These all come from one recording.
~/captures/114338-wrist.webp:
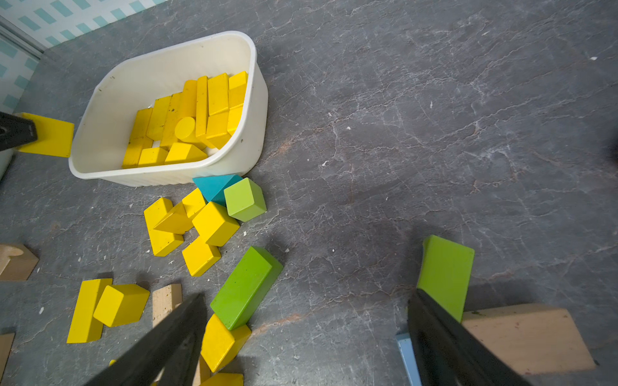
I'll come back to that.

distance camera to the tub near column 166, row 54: 28.4 centimeters.
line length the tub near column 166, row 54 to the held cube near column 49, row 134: 15.2 centimeters.
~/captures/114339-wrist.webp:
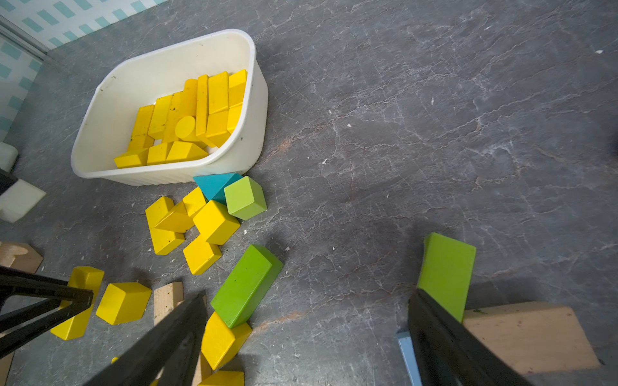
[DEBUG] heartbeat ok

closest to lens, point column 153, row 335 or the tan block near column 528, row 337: Point column 153, row 335.
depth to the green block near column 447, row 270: 15.1 centimeters.
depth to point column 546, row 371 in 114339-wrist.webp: 12.4 centimeters.
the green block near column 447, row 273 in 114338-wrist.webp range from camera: 15.3 centimeters.
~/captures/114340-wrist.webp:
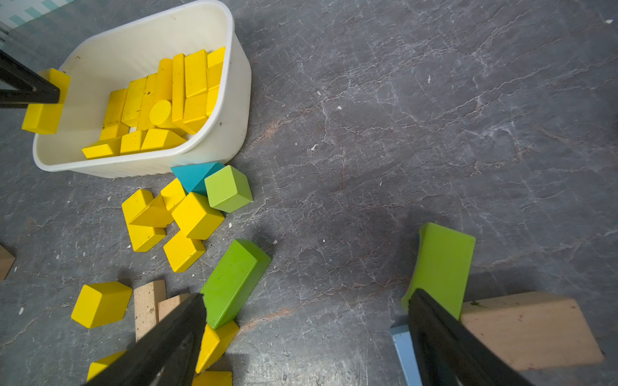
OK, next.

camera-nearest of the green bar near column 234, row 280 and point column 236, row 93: The green bar near column 234, row 280.
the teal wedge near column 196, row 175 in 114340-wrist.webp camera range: 21.4 centimeters.
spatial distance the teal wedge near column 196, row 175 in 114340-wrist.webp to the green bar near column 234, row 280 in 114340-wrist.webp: 10.3 centimeters.
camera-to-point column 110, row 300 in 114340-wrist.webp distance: 21.4 centimeters.
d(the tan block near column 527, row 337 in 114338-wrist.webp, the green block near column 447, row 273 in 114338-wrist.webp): 5.0 centimeters.
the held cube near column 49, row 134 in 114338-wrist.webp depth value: 21.8 centimeters.
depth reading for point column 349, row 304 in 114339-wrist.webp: 18.9 centimeters.
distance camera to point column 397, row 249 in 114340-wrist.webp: 17.7 centimeters.
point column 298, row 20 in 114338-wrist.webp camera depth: 33.3 centimeters.
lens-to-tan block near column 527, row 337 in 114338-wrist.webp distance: 13.2 centimeters.
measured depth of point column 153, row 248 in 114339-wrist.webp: 26.9 centimeters.
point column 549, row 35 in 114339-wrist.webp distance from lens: 21.4 centimeters.
